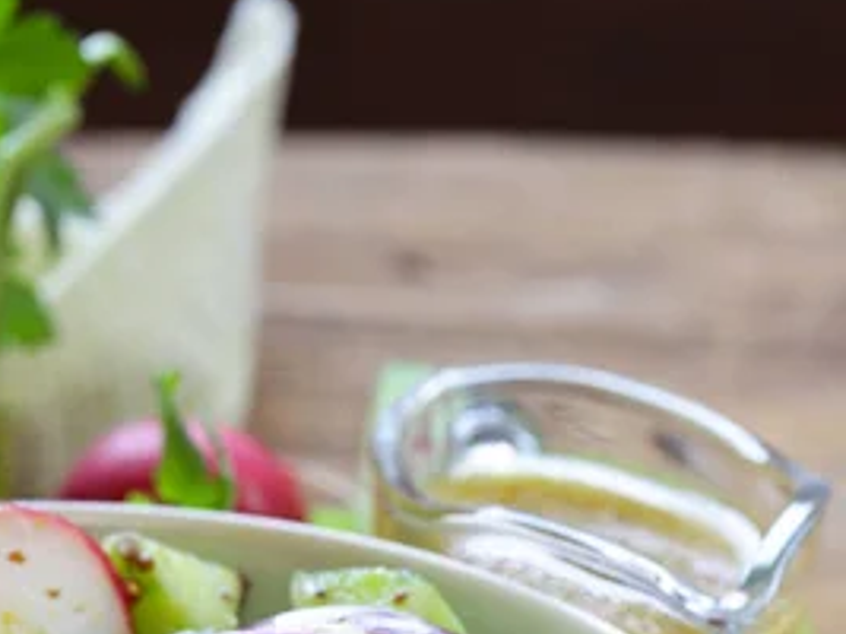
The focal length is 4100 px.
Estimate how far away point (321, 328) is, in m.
0.805
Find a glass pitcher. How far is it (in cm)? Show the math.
Pixel: (609, 511)
Endpoints: (388, 407), (800, 600)
Apparent span = sqrt((800 - 388)**2 + (600 - 407)**2) = 455 px
Physical span ~ 7.2 cm
Distance from the camera = focal length * physical span / apparent span = 4100 * 7.2 / 455 = 64.9 cm
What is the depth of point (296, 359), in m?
0.790
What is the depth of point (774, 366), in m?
0.789
